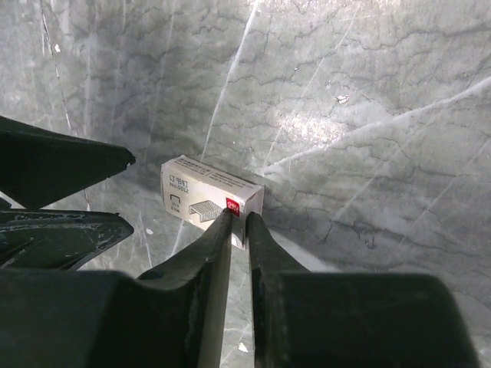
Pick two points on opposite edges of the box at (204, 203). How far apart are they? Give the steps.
Physical size ≈ 3.4 cm
Edge pixels: (195, 225), (220, 170)
Size in the image = √((220 − 195)² + (225 − 170)²) = 60 px
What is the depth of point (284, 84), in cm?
12.2
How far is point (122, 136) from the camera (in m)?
0.200
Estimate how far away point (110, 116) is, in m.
0.199
